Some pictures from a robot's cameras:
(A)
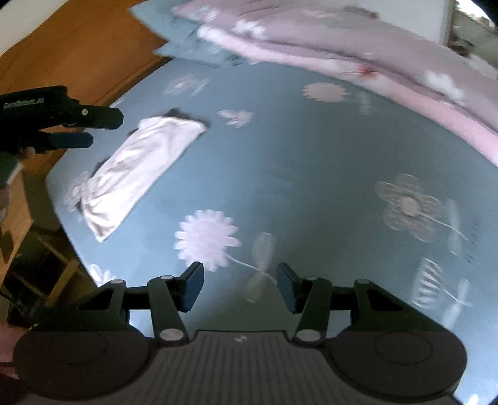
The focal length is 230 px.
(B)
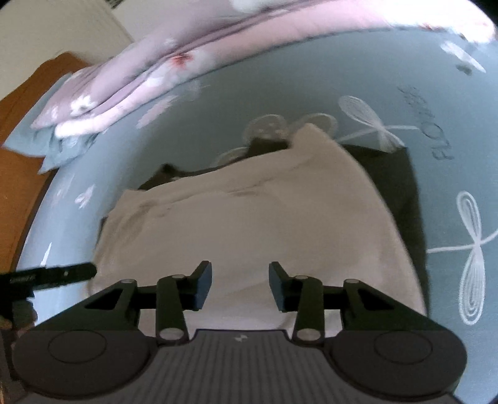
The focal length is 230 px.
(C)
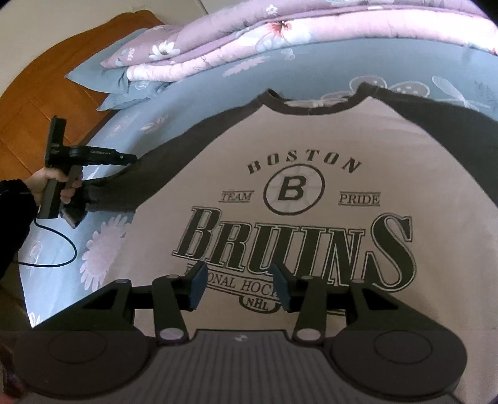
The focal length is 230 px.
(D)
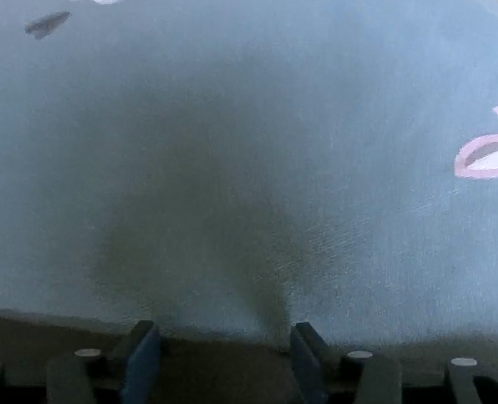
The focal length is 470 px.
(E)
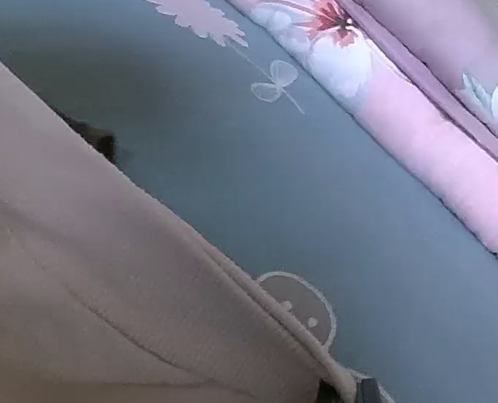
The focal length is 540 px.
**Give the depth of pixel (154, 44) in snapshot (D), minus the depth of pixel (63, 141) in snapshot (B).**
-506 mm

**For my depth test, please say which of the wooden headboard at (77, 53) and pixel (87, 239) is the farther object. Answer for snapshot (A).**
The wooden headboard at (77, 53)

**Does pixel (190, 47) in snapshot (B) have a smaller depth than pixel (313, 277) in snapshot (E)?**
No

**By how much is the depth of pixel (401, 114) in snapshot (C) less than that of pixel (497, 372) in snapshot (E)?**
202 mm

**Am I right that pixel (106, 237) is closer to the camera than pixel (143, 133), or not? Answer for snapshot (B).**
Yes

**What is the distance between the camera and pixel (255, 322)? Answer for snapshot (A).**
353 mm

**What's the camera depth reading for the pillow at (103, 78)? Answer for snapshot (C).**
872 mm

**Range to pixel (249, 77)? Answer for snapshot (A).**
732 mm

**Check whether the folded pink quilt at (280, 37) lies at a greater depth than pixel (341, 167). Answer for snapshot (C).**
Yes

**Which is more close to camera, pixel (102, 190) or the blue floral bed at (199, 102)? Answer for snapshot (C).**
Pixel (102, 190)

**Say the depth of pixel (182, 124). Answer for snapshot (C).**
474 mm

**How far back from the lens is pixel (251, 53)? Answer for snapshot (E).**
622 mm

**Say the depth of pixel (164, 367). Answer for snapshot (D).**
166 mm

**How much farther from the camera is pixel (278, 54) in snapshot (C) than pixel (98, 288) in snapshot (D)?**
360 mm

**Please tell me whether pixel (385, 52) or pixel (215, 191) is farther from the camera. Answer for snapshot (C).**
Pixel (385, 52)

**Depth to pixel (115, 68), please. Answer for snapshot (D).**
291 mm

